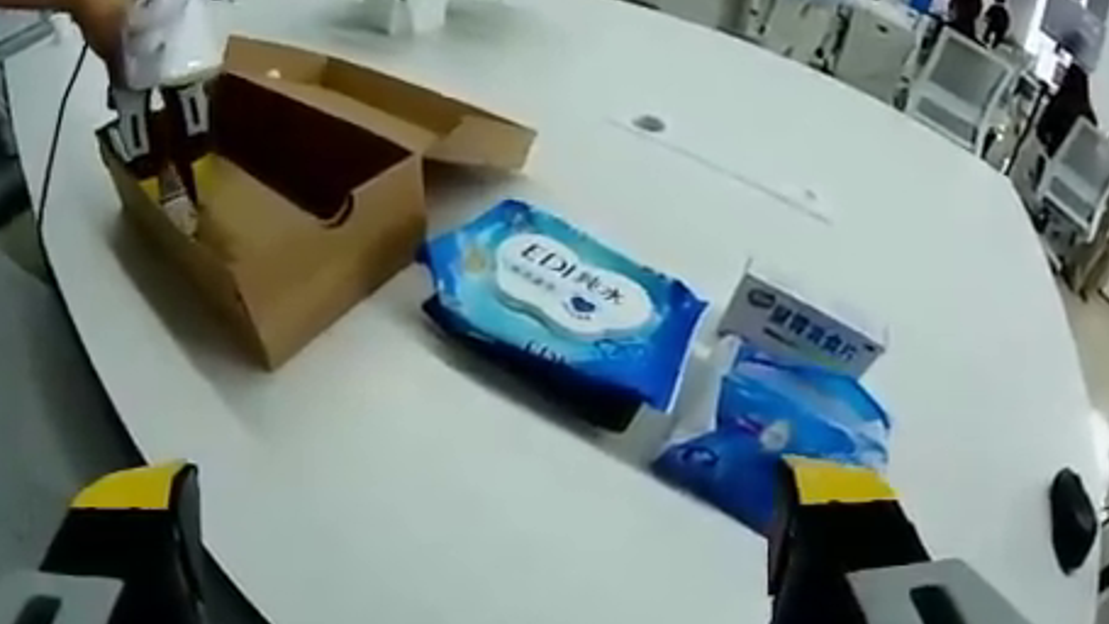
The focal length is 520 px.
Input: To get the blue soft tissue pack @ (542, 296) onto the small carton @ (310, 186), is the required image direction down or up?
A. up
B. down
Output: A
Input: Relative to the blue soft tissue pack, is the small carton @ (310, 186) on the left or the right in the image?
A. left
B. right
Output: A
